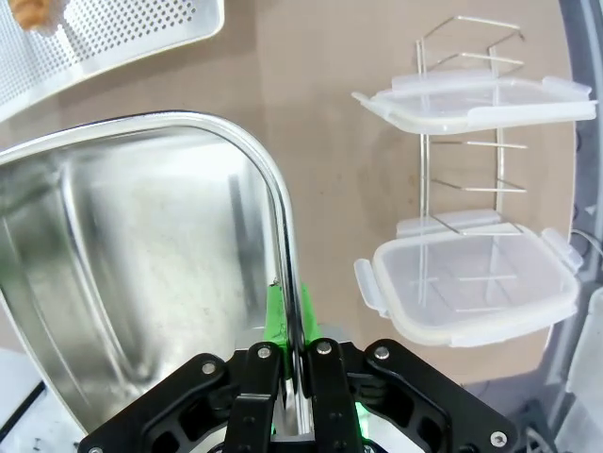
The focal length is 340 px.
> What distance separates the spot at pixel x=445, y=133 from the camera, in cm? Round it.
20 centimeters
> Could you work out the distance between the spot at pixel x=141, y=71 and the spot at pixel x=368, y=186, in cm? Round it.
30 centimeters
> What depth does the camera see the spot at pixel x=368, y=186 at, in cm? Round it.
36 centimeters
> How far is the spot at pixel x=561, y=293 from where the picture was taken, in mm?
237 millimeters
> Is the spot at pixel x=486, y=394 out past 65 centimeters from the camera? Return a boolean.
True
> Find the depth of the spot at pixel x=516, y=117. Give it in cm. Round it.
18 centimeters
